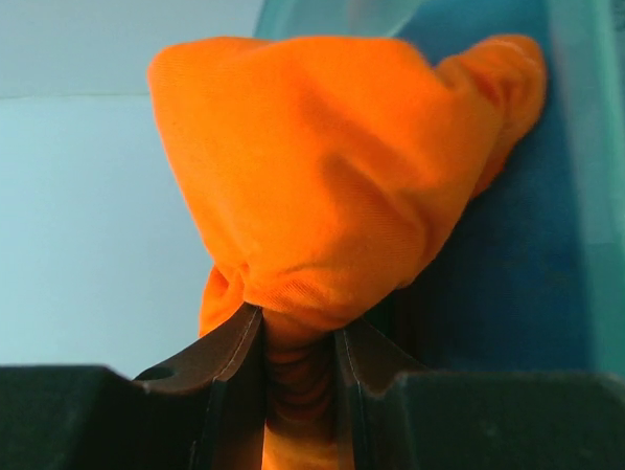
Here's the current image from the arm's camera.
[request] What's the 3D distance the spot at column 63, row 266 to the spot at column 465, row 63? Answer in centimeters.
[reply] 34.4 cm
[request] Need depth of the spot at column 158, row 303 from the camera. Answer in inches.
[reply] 14.1 in
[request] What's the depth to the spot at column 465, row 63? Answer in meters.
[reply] 0.093 m
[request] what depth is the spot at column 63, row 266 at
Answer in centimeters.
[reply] 33.4 cm
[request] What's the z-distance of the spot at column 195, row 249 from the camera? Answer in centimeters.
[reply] 36.7 cm
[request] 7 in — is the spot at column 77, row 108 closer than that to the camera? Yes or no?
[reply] no
